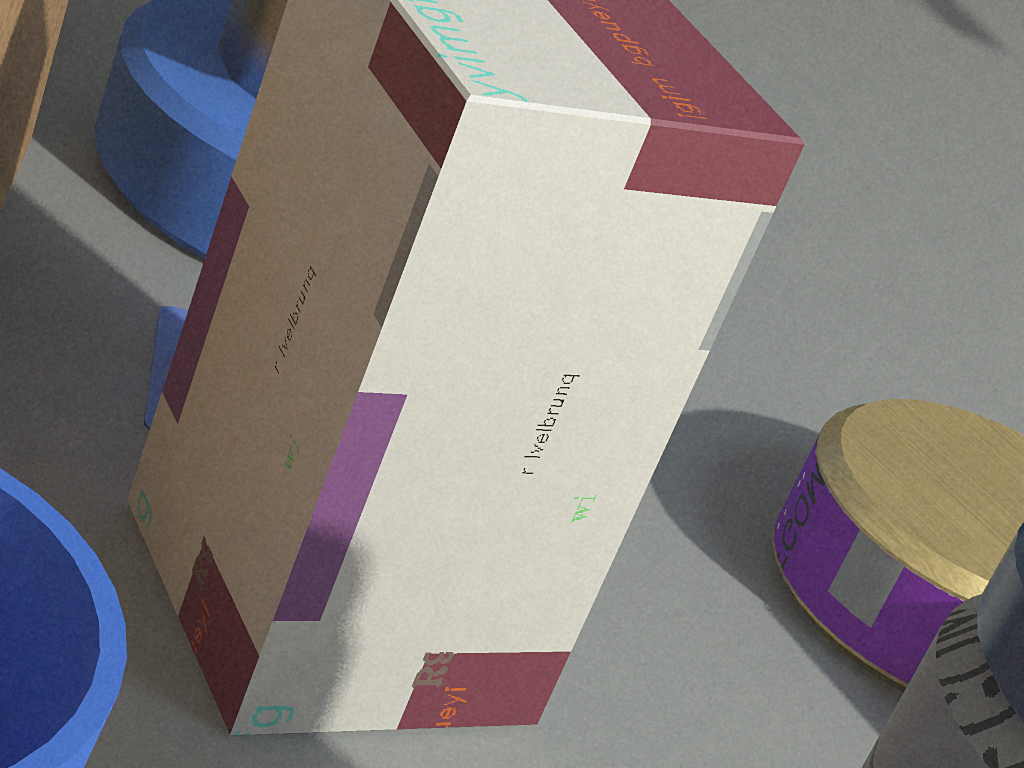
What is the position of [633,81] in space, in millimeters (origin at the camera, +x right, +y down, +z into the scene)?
(20, -51, 381)

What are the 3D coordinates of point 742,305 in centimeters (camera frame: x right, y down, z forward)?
(6.6, -2.2, 64.7)

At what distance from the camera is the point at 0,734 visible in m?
0.269

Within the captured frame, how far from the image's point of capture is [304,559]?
1.304 feet

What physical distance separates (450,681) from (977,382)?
0.275 metres

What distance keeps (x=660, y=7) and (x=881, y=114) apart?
0.419 meters

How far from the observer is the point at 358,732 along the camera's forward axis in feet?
1.415

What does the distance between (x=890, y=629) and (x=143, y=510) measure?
0.545 ft

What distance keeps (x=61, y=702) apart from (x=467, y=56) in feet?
0.485

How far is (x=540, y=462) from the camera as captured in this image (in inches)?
16.01

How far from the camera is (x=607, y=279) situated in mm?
387

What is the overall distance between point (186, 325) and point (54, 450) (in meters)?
0.051

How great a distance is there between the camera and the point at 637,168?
37.4cm

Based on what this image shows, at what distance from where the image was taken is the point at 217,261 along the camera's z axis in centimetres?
43.2

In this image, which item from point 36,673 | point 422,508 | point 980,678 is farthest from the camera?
point 422,508

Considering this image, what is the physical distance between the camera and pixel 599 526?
42.3cm

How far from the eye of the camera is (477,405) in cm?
39.2

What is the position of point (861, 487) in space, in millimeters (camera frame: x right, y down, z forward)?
(78, 23, 506)

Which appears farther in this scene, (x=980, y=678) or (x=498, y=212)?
(x=498, y=212)

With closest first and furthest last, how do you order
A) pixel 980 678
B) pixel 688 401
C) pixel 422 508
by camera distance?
pixel 980 678
pixel 422 508
pixel 688 401

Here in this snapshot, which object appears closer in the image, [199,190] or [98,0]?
[199,190]

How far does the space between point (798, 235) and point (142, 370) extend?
10.31 inches

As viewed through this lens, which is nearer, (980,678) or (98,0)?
(980,678)
